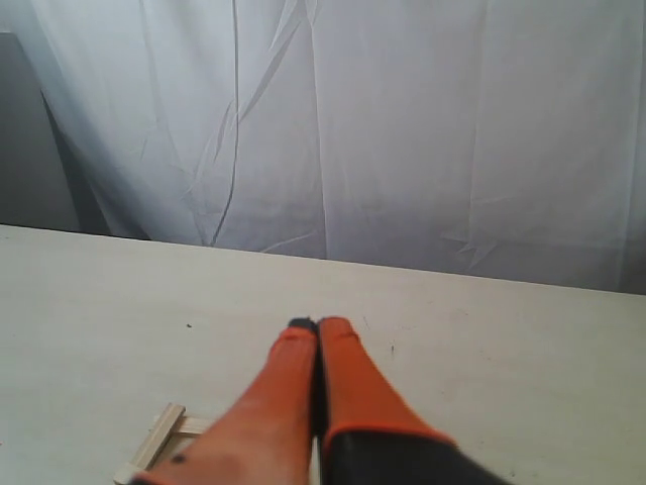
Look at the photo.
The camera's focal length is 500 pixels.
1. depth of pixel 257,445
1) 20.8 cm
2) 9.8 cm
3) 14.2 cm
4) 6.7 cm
4
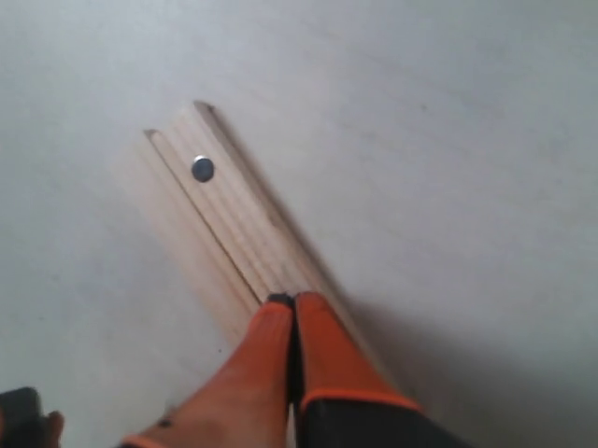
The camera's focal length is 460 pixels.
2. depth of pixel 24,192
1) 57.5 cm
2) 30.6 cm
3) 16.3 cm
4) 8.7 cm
3
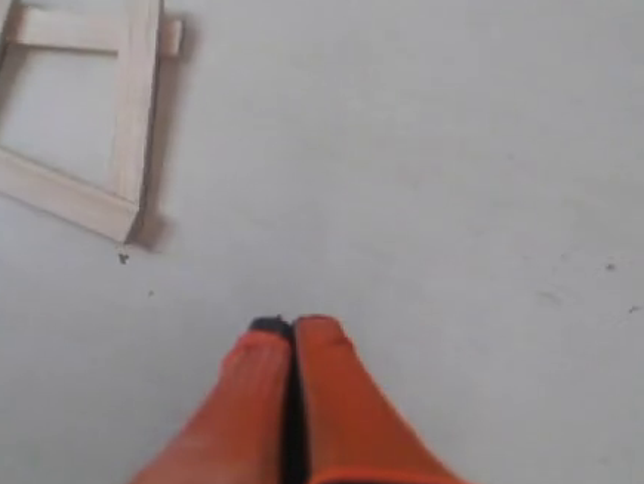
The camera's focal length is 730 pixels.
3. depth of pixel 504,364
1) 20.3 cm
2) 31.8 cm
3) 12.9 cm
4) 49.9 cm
2
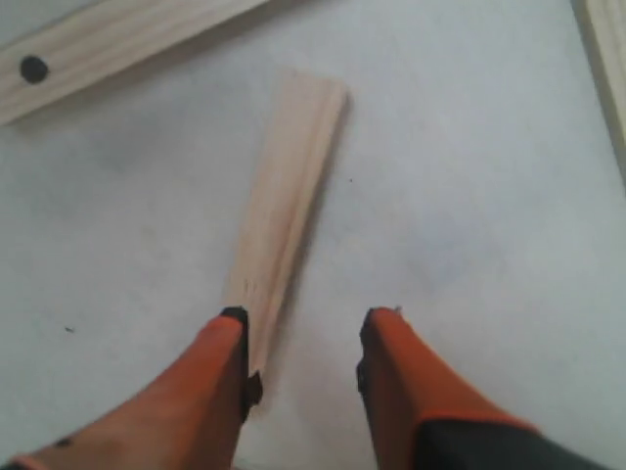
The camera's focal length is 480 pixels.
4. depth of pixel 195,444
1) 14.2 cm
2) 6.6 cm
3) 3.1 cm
2
